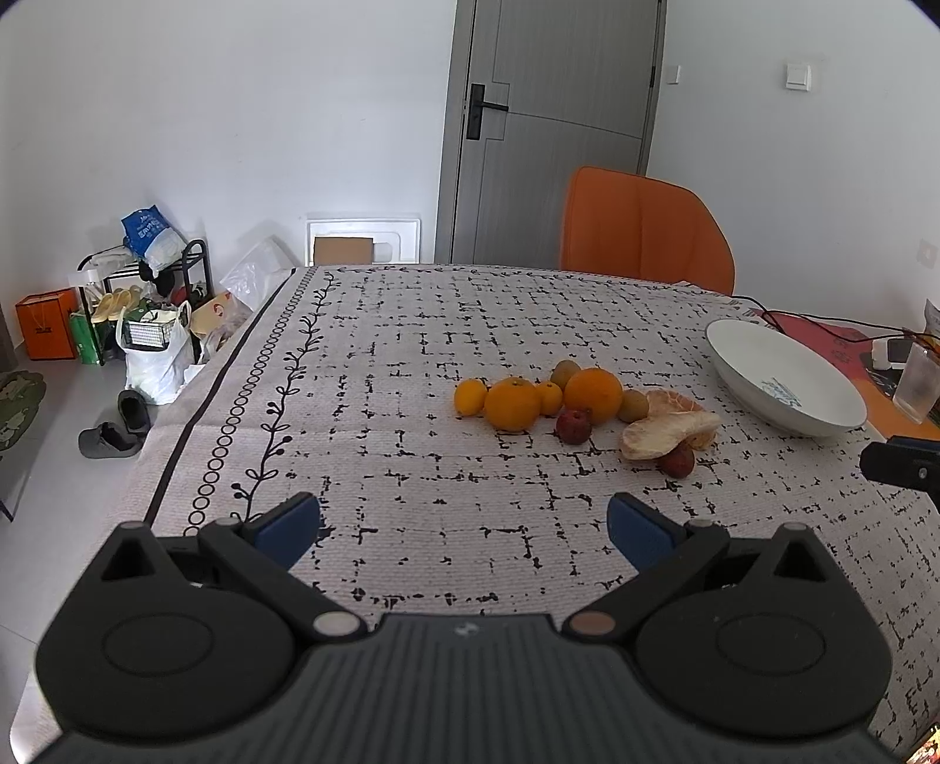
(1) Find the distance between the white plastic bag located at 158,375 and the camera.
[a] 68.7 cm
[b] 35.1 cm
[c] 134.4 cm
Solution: [c]
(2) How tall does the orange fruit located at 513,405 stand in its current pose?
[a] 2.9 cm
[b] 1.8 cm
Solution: [a]
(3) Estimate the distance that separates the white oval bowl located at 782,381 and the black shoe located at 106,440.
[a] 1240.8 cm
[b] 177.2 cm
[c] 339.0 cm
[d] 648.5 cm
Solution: [b]
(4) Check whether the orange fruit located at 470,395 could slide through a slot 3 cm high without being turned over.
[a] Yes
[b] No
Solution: [a]
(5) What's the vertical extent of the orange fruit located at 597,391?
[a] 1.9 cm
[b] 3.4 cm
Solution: [b]
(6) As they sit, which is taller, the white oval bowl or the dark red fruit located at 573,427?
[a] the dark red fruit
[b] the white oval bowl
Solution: [b]
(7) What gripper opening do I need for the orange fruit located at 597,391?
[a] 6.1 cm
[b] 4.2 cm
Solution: [b]
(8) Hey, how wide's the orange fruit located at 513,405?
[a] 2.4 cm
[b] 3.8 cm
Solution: [b]
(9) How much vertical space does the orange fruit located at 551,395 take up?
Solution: 2.0 cm
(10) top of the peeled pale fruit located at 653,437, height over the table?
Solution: 2.8 cm
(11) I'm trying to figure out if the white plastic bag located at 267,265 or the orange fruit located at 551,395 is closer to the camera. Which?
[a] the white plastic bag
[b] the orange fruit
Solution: [b]
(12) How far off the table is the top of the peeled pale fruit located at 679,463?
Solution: 1.8 cm
